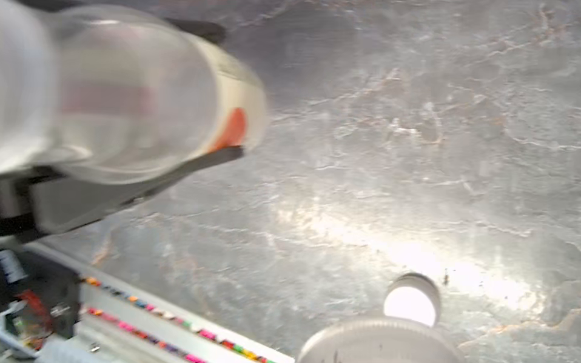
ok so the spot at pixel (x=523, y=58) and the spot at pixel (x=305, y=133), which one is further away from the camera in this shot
the spot at pixel (x=305, y=133)
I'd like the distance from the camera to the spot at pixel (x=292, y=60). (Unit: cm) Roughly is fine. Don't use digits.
thirty-one centimetres
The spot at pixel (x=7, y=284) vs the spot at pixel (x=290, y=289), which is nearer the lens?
the spot at pixel (x=290, y=289)
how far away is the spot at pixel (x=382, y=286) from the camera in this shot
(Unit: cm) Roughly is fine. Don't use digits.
thirty centimetres
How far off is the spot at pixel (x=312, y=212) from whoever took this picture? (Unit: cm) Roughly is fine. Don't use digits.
thirty-two centimetres
